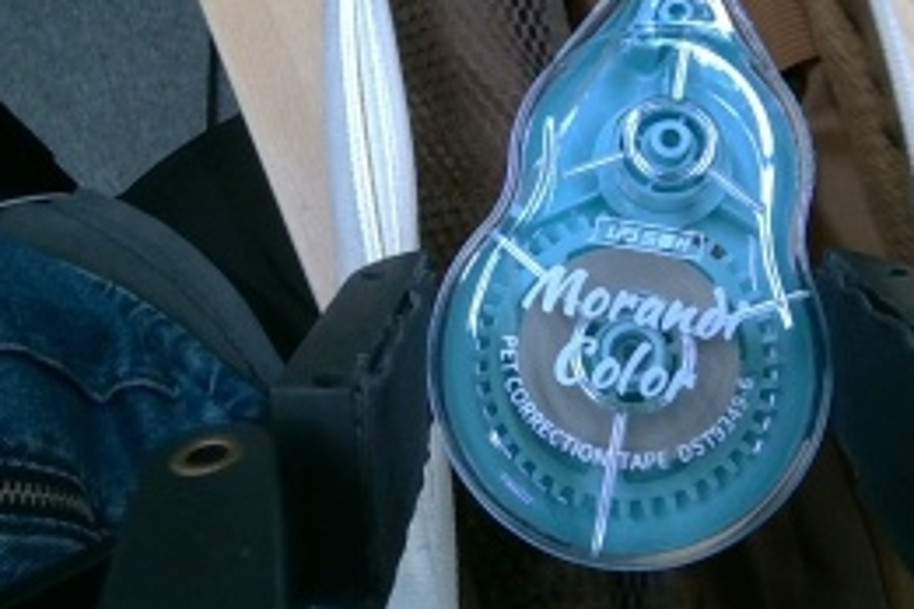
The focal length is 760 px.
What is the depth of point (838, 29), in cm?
13.9
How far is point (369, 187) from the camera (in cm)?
14.4
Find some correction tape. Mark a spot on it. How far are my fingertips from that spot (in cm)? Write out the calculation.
Where the fingertips would meet: at (619, 292), depth ≈ 11.2 cm
Correction tape: at (628, 355), depth ≈ 8.6 cm
Ahead = object depth - fingertip depth = 8.6 - 11.2 = -2.6 cm
Right of the fingertips ≈ -0.1 cm
Down from the fingertips ≈ 0.6 cm
Total distance = √(ahead² + right² + down²) = √((-2.6)² + (-0.1)² + 0.6²) = 2.7 cm
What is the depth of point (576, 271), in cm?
8.7
